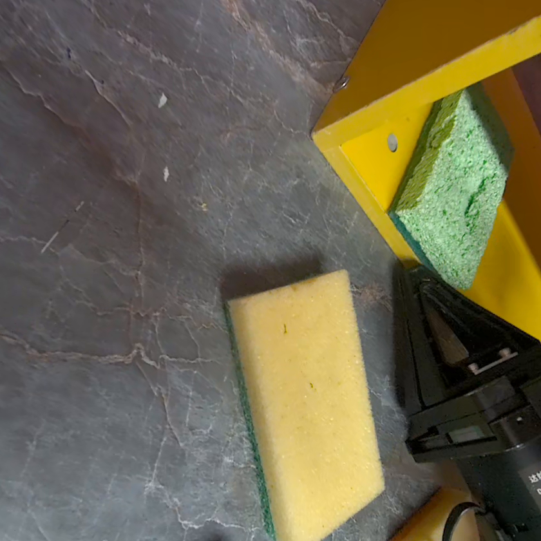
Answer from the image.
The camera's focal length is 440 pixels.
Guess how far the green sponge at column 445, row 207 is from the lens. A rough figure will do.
Looks like 26 centimetres.
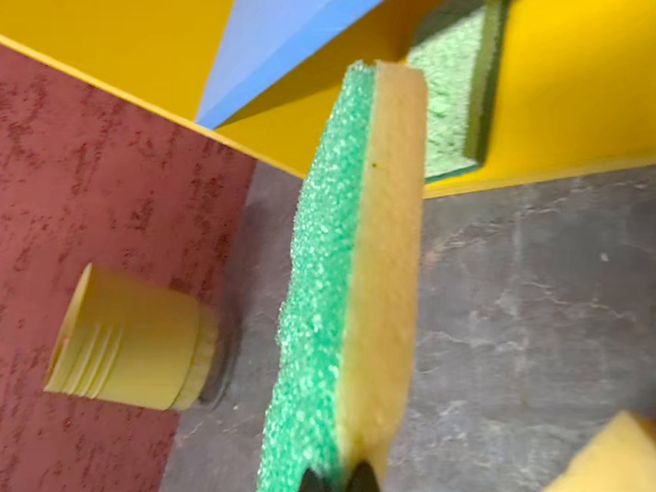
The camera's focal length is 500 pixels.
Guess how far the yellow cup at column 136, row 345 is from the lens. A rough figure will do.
Looks like 46 centimetres.
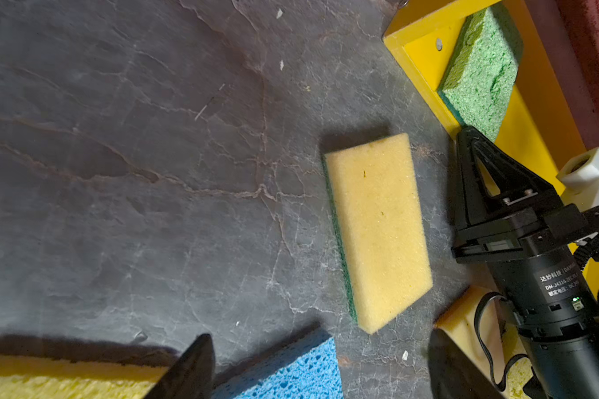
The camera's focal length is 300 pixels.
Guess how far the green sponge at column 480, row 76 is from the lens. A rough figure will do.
Looks like 26 centimetres.
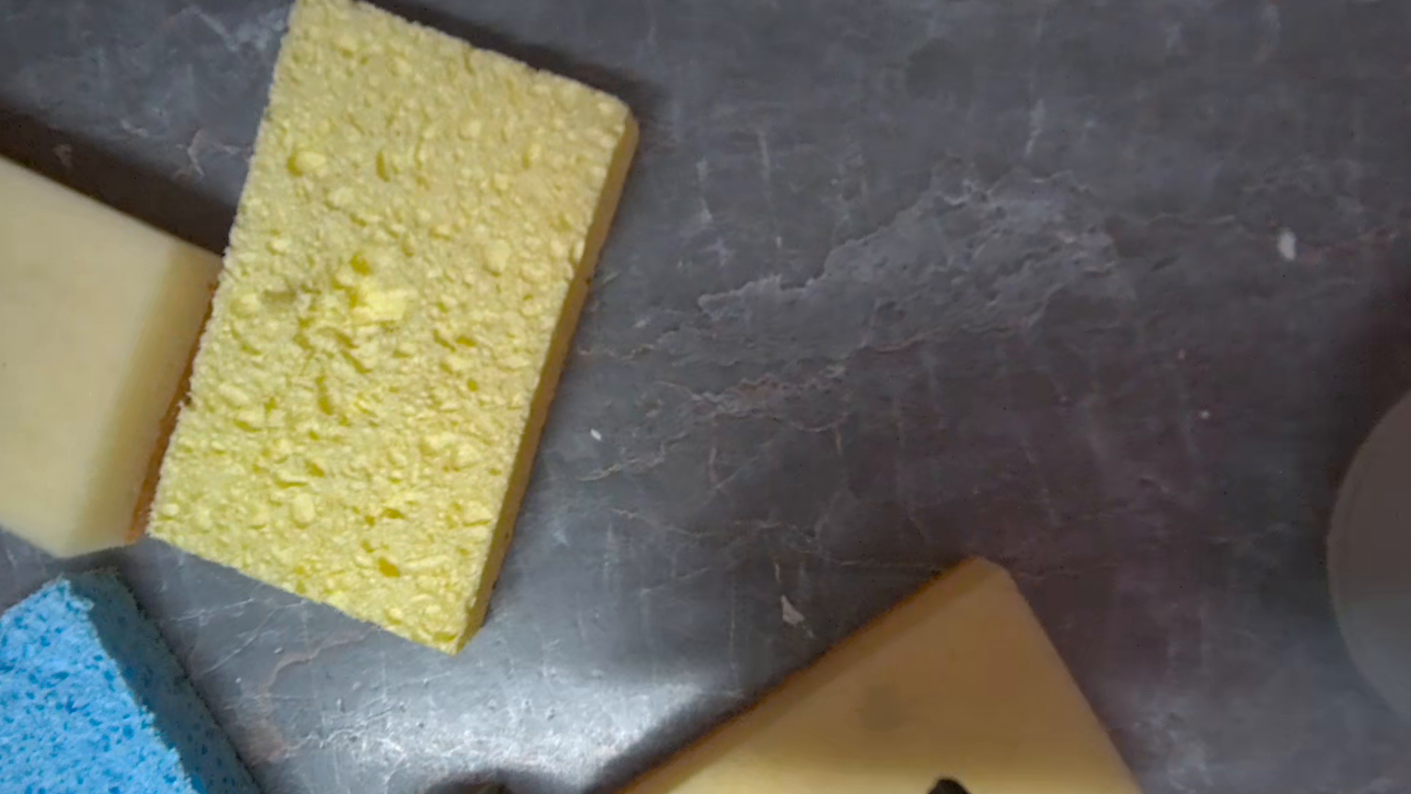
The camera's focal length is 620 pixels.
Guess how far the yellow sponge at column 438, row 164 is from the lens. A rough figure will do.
Looks like 14 centimetres.
